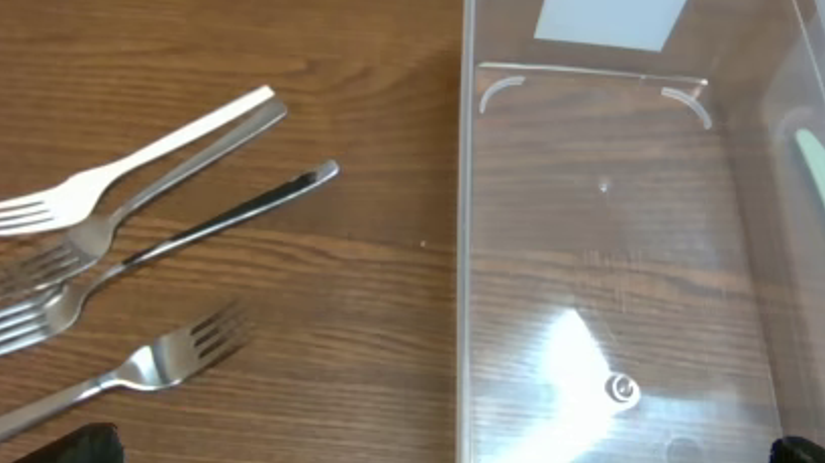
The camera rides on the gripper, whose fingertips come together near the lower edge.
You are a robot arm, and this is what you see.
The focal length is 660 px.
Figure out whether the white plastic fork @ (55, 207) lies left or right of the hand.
Left for the white plastic fork @ (55, 207).
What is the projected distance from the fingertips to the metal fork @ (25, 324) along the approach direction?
About 19.3 cm.
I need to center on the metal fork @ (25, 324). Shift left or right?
Left for the metal fork @ (25, 324).
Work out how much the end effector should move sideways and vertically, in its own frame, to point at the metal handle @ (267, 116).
In the gripper's own frame, pointing the fingers straight at the metal handle @ (267, 116) calls for a shift of 10.6 cm left and 4.0 cm down.
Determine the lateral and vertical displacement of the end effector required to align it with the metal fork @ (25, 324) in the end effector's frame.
Aligning the claw with the metal fork @ (25, 324) in the gripper's own frame takes 20.6 cm left and 11.1 cm down.
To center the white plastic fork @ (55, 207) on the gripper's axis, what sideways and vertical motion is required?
It's 20.7 cm left and 7.1 cm down in the gripper's frame.
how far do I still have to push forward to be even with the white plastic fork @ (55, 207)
Approx. 24.4 cm.
